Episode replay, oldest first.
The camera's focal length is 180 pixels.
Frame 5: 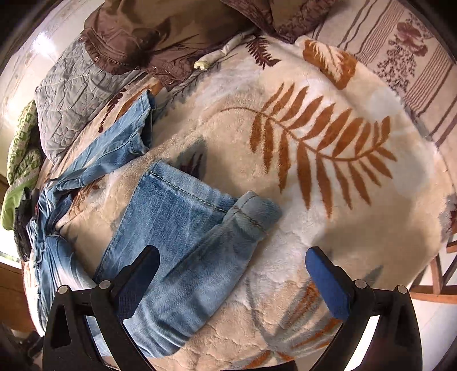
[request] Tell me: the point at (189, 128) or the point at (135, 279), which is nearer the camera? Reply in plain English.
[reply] Should be the point at (135, 279).
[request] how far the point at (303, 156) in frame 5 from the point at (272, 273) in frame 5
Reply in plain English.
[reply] Roughly 3.8 inches.
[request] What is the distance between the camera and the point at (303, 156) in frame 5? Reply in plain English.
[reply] About 5.4 inches.
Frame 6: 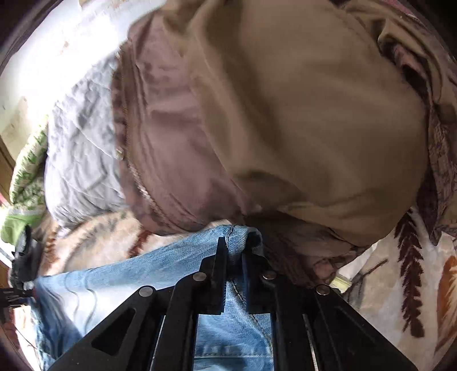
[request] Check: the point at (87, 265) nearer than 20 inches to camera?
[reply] Yes
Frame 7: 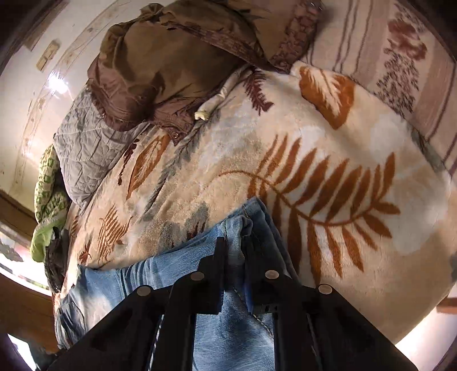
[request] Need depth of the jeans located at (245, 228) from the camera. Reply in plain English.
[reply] It's 5.3 inches away.
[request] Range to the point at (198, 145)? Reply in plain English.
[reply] Close to 10.6 inches.
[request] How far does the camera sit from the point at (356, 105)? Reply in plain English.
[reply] 5.6 inches.
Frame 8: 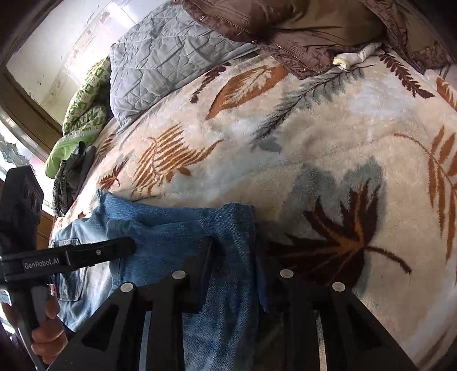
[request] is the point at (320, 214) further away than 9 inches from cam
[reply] No
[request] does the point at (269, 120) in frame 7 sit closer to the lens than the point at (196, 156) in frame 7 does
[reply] Yes
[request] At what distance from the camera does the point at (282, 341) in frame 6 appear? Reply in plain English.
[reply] Roughly 1.5 inches from the viewpoint.
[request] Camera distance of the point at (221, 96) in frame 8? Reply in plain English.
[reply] About 9.9 inches from the camera.
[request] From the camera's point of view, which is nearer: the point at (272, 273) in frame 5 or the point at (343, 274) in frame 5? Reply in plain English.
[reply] Should be the point at (343, 274) in frame 5.
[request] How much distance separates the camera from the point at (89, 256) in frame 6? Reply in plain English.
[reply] 9.0 inches.
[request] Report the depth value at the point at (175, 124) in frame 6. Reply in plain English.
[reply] Depth: 3.9 inches.
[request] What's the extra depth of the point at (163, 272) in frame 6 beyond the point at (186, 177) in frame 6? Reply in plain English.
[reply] 1.3 inches farther.
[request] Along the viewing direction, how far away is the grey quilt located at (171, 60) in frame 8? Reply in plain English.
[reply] The grey quilt located at (171, 60) in frame 8 sits about 11.3 inches away.
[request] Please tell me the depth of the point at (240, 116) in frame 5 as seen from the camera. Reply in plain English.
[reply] The point at (240, 116) in frame 5 sits about 6.8 inches away.
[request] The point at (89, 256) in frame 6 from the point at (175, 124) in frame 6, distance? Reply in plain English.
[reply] 11.8 inches
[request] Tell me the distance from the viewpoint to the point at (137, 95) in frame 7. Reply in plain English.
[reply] I'd say 10.0 inches.
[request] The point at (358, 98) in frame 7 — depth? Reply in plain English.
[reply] The depth is 5.5 inches.
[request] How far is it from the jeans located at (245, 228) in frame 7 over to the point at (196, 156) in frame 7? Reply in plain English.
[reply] It's about 6.6 inches.
